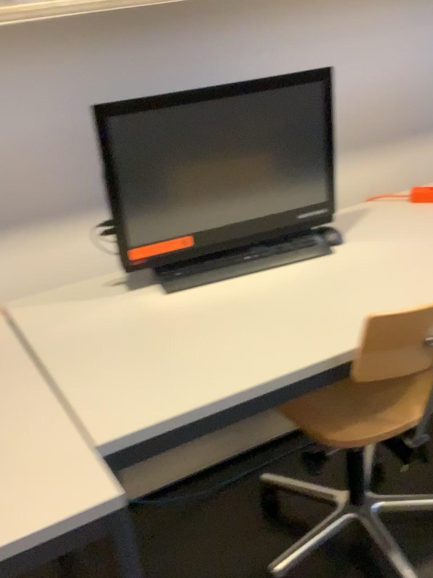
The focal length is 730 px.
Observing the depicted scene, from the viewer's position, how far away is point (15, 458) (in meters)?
1.20

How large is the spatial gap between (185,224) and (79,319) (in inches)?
13.5

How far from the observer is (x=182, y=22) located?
196cm

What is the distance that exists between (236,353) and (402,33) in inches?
54.7

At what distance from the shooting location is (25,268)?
199cm

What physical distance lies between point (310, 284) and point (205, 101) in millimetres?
483

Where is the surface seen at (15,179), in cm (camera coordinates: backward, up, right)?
(-191, 28, -52)

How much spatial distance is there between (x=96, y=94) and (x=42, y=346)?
73 cm

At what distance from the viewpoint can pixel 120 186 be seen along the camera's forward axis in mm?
1695

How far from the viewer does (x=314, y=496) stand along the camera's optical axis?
79.9 inches

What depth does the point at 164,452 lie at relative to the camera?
2.25 m

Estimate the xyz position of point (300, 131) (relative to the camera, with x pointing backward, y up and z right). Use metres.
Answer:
(-1.79, 0.38, 0.21)

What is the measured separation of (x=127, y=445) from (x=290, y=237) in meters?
0.84

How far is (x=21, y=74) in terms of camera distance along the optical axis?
183cm

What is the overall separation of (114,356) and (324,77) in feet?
2.81

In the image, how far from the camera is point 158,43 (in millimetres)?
1959

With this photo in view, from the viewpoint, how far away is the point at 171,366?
1.40 meters

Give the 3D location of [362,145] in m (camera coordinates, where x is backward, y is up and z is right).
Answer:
(-2.37, 0.47, 0.48)
